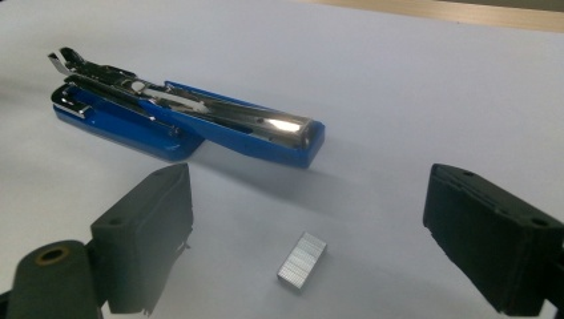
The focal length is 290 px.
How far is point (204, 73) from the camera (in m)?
0.250
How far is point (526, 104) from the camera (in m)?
0.195
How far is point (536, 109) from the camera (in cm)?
19.1
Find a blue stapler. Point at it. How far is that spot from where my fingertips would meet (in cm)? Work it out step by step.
Where the fingertips would meet: pixel (304, 176), depth ≈ 11.2 cm
Blue stapler: pixel (158, 118), depth ≈ 18.0 cm
Forward = object depth - fingertip depth = 18.0 - 11.2 = 6.8 cm
Right of the fingertips ≈ -8.5 cm
Down from the fingertips ≈ -3.2 cm
Distance = √(forward² + right² + down²) = √(6.8² + (-8.5)² + (-3.2)²) = 11.3 cm
